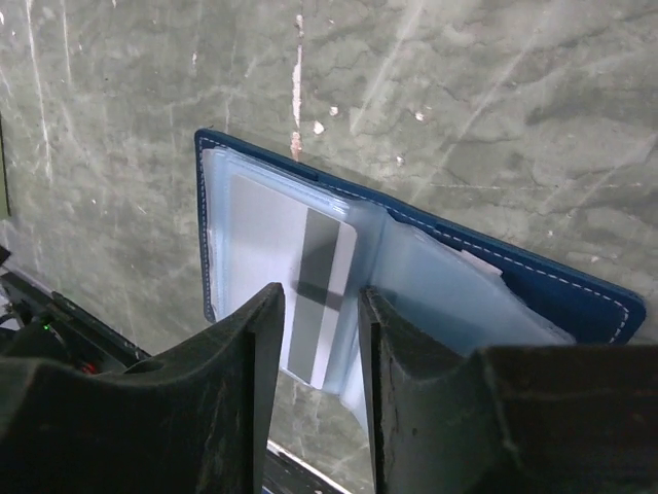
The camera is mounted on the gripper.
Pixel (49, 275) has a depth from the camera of 13.3 inches.
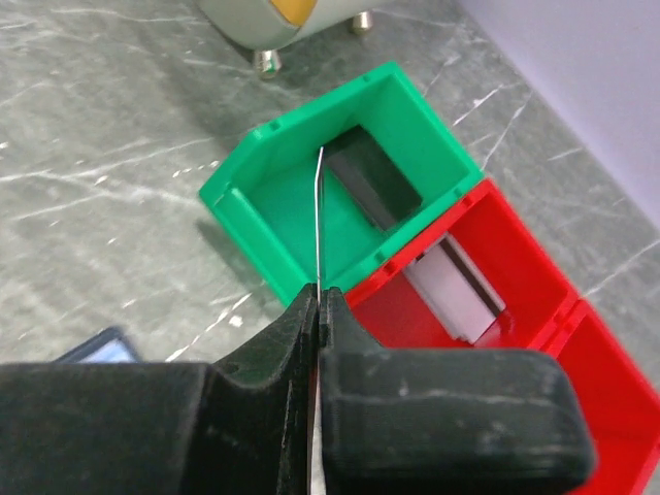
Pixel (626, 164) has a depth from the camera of 19.6 inches.
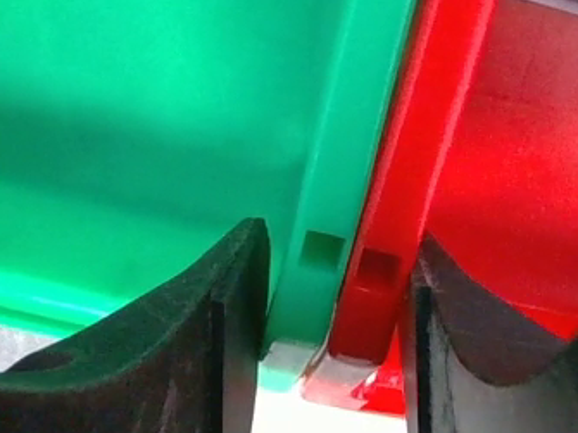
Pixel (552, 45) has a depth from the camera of 6.8 inches.
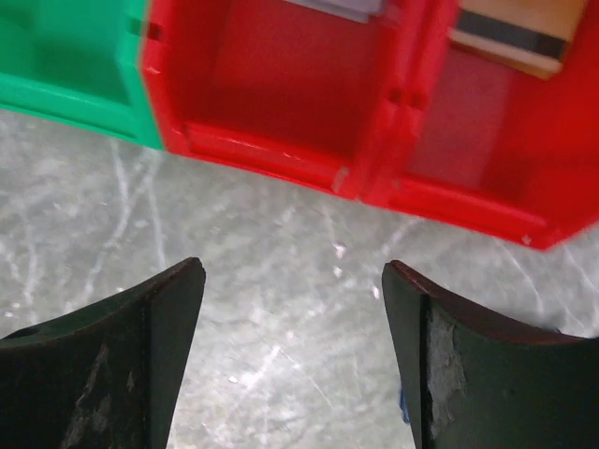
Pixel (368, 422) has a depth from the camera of 11.2 inches.
